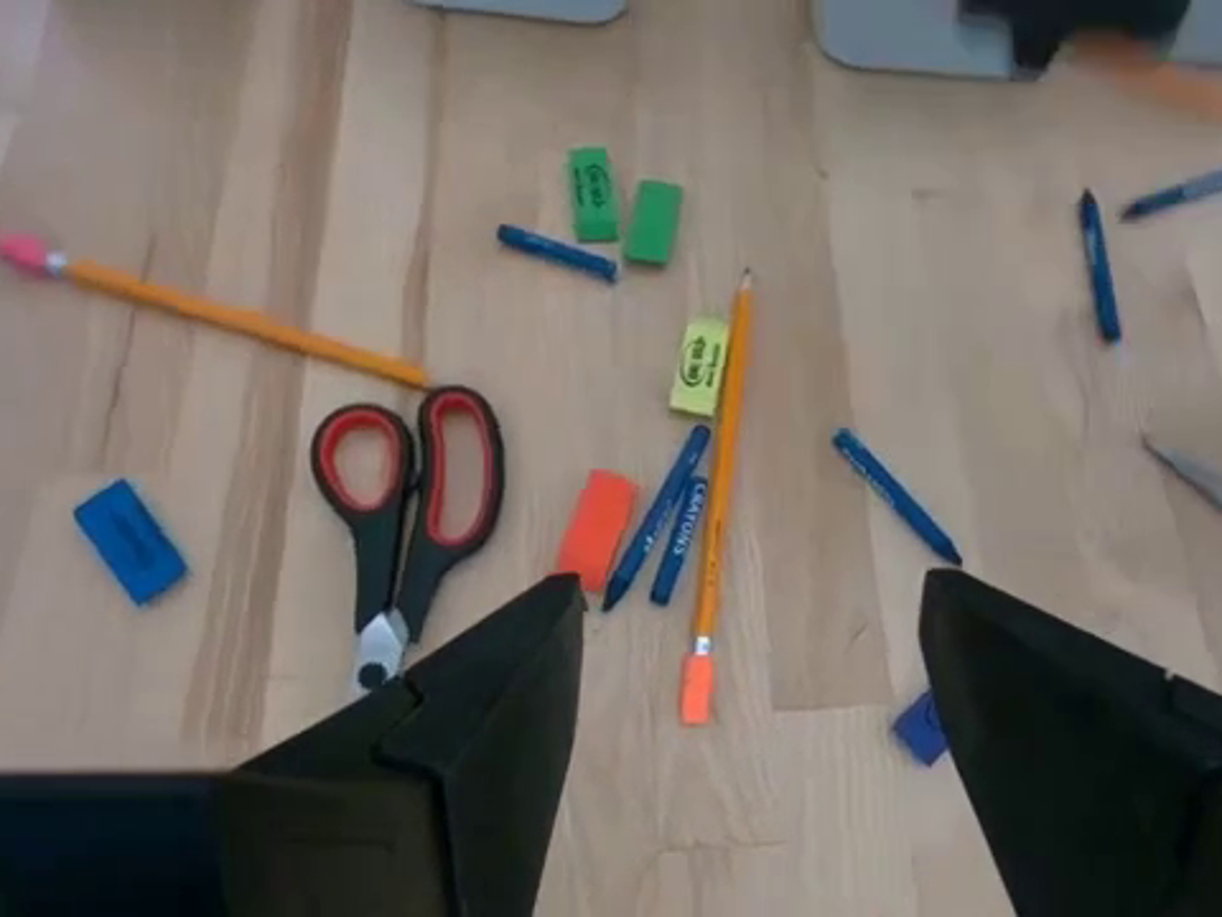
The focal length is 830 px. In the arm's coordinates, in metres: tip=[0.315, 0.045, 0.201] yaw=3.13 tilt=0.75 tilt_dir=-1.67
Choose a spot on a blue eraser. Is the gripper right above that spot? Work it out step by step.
Blue eraser: at (128, 538)
Spot straight below the gripper: (651, 730)
Error right in the picture ≈ -0.197 m
Error up in the picture ≈ 0.064 m
Picture right, in the arm's axes = (cos(yaw), sin(yaw)) = (cos(3.13), sin(3.13)) = (-1.000, 0.012)
Picture up, in the arm's axes = (-sin(yaw), cos(yaw)) = (-0.012, -1.000)
Move = error right × picture right + error up × picture up = -0.197 × (-1.000, 0.012) + 0.064 × (-0.012, -1.000) = (0.196, -0.066) m
New position = tip + move = (0.315, 0.045) + (0.196, -0.066) = (0.511, -0.021) m
Length of the move = √(0.196² + (-0.066)²) = 0.207 m
Lined up (within 0.02 m)? 0.207 ≥ 0.02, so no
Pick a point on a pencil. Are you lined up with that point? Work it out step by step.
Pencil: at (719, 480)
Spot straight below the gripper: (651, 730)
Error right in the picture ≈ 0.027 m
Error up in the picture ≈ 0.098 m
Picture right, in the arm's axes = (cos(yaw), sin(yaw)) = (cos(3.13), sin(3.13)) = (-1.000, 0.012)
Picture up, in the arm's axes = (-sin(yaw), cos(yaw)) = (-0.012, -1.000)
Move = error right × picture right + error up × picture up = 0.027 × (-1.000, 0.012) + 0.098 × (-0.012, -1.000) = (-0.028, -0.098) m
New position = tip + move = (0.315, 0.045) + (-0.028, -0.098) = (0.287, -0.053) m
Length of the move = √((-0.028)² + (-0.098)²) = 0.102 m
Lined up (within 0.02 m)? 0.102 ≥ 0.02, so no
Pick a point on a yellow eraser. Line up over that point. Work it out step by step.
Yellow eraser: at (706, 362)
Spot straight below the gripper: (651, 730)
Error right in the picture ≈ 0.021 m
Error up in the picture ≈ 0.152 m
Picture right, in the arm's axes = (cos(yaw), sin(yaw)) = (cos(3.13), sin(3.13)) = (-1.000, 0.012)
Picture up, in the arm's axes = (-sin(yaw), cos(yaw)) = (-0.012, -1.000)
Move = error right × picture right + error up × picture up = 0.021 × (-1.000, 0.012) + 0.152 × (-0.012, -1.000) = (-0.023, -0.152) m
New position = tip + move = (0.315, 0.045) + (-0.023, -0.152) = (0.292, -0.107) m
Length of the move = √((-0.023)² + (-0.152)²) = 0.154 m
Lined up before moving (within 0.02 m)? 0.154 ≥ 0.02, so no
